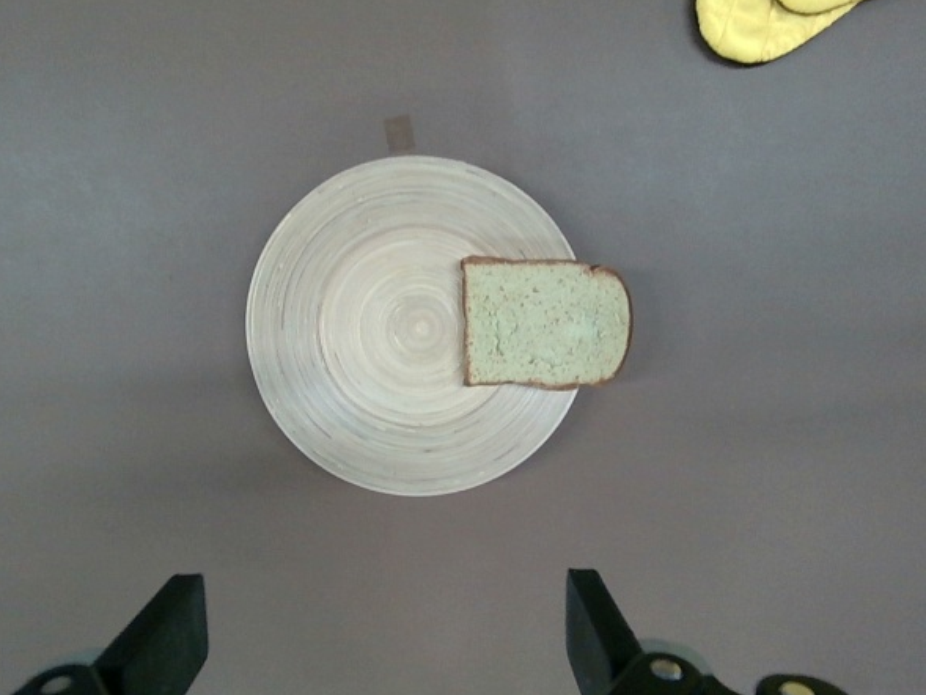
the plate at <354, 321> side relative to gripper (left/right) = left
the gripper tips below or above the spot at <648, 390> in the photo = below
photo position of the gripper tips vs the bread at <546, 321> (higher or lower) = lower
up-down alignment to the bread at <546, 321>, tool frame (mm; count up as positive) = 57
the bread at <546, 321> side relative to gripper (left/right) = right
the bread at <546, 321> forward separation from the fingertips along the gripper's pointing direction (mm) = 359
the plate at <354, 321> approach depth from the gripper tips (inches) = 16.0
